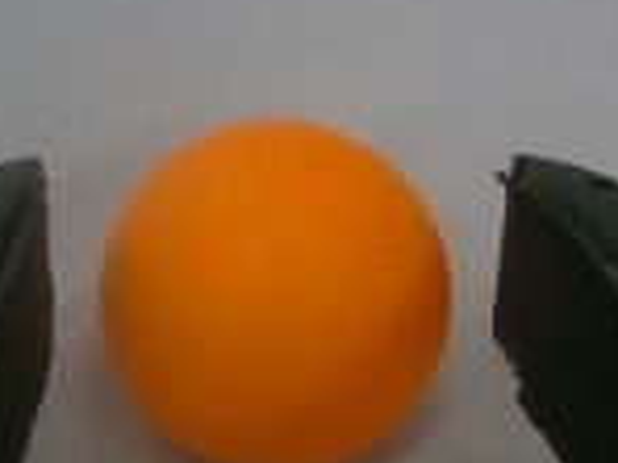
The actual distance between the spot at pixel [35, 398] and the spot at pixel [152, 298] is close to 1.6cm.
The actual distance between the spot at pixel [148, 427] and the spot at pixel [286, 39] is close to 6.6cm.
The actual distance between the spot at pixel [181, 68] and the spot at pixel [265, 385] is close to 6.5cm.
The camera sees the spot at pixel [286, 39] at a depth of 14.7cm.
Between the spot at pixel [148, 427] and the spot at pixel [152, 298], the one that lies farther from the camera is the spot at pixel [148, 427].
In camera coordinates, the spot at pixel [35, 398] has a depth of 9.0cm.
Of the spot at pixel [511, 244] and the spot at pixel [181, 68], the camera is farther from the spot at pixel [181, 68].
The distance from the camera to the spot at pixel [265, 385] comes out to 9.3cm.
